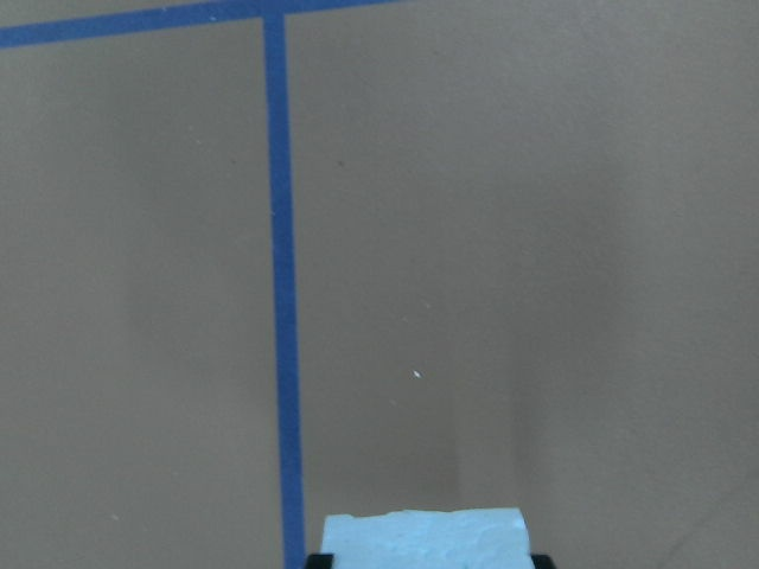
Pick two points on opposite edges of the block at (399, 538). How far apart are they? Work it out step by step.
Physical span ≈ 6.0 cm
Edge pixels: (323, 538), (528, 538)
Span in the image = 528 − 323 = 205 px
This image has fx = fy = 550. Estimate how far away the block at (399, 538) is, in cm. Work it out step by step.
Depth = focal length × physical span ÷ span in the image = 550 × 6.0 ÷ 205 = 16.1 cm
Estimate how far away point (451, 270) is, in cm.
23.1
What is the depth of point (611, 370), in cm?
22.1
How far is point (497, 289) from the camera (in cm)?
22.8
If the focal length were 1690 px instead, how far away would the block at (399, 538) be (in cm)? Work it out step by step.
Depth = focal length × physical span ÷ span in the image = 1690 × 6.0 ÷ 205 = 49.5 cm
